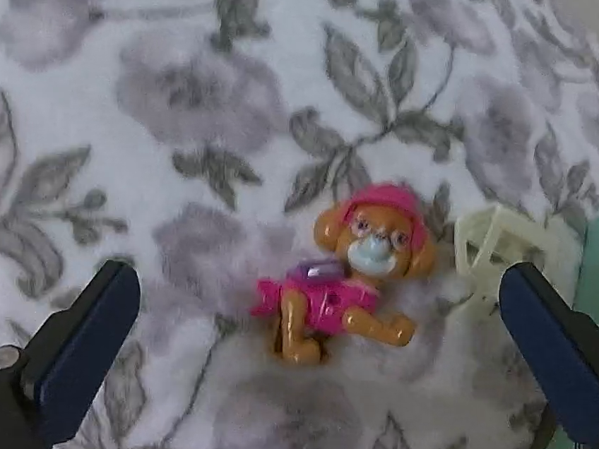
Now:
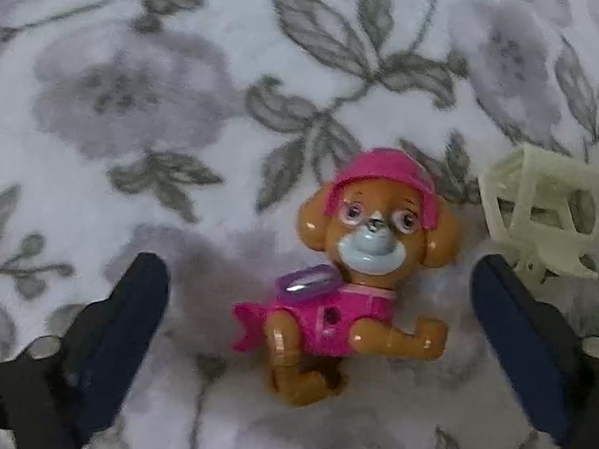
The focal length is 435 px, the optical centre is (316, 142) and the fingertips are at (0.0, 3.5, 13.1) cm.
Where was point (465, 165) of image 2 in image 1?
[447, 210]
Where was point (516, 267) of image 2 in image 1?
[470, 297]
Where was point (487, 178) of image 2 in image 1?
[461, 224]
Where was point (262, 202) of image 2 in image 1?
[288, 206]
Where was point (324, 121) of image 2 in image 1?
[347, 152]
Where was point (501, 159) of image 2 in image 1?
[475, 212]
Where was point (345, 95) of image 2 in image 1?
[366, 136]
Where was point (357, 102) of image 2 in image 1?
[373, 144]
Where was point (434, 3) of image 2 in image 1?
[449, 74]
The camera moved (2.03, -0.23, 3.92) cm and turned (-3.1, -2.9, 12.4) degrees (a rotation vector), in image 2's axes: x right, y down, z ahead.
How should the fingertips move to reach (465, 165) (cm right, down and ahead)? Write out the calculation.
Same point in image 1: (447, 210)
Lens distortion: small
With the camera's turn undone = (447, 210) rotated by (3.1, 2.9, -12.4) degrees = (480, 155)
Shift in x = 480 - 465 = 15 px
Pixels from centre = 480 - 316 = 164 px
Depth = (focal length * move right - pixels from centre * move ahead) / shift = (435 * 2.03 - 164 * 3.92) / 15 = (883.05 - 642.88) / 15 = 240.17 / 15 = 16.0 cm
Right of the camera ~ 5.7 cm
Down from the camera ~ 0.9 cm
From the fingertips = (right, down, depth) - fingertips = (5.7, 0.9, 16.0) - (0.0, 3.5, 13.1) = (5.7, -2.6, 2.9) cm
Between the fingers? no
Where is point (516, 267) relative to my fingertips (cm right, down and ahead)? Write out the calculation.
Same point in image 1: (470, 297)
Lens distortion: large, but it mostly cancels out here
With the camera's turn undone = (470, 297) rotated by (3.1, 2.9, -12.4) degrees = (520, 235)
Shift in y = 235 - 267 = -32 px
Pixels from centre = 235 - 142 = 93 px
Depth = (focal length * move down - pixels from centre * move ahead) / shift = (435 * (-0.23) - 93 * 3.92) / (-32) = (-100.05 - 364.56) / (-32) = -464.61 / (-32) = 14.5 cm
Right of the camera ~ 7.4 cm
Down from the camera ~ 4.7 cm
From the fingertips = (right, down, depth) - fingertips = (7.4, 4.7, 14.5) - (0.0, 3.5, 13.1) = (7.4, 1.2, 1.4) cm
Between the fingers? no
